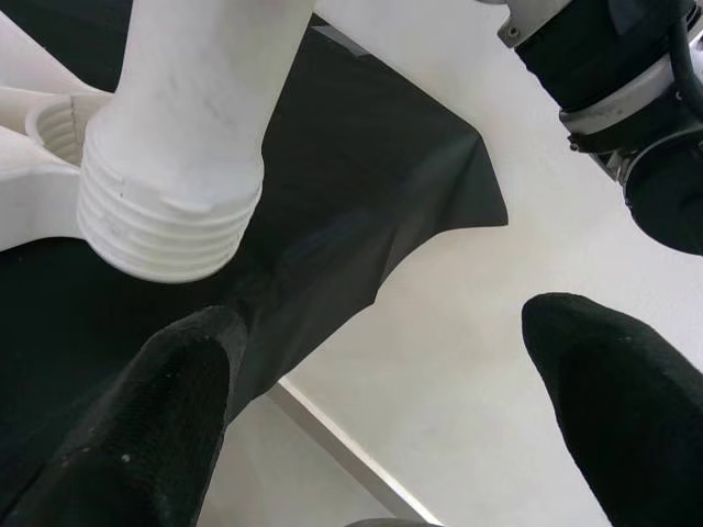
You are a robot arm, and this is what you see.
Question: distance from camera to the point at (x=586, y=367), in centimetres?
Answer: 7.8 centimetres.

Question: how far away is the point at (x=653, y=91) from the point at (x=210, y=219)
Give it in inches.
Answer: 7.4 inches.

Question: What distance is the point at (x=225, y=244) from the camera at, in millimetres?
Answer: 197 millimetres.

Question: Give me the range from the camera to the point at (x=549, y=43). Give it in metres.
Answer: 0.193 metres.

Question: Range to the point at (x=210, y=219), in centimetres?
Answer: 18.0 centimetres.

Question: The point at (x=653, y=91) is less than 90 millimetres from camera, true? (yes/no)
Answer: No.

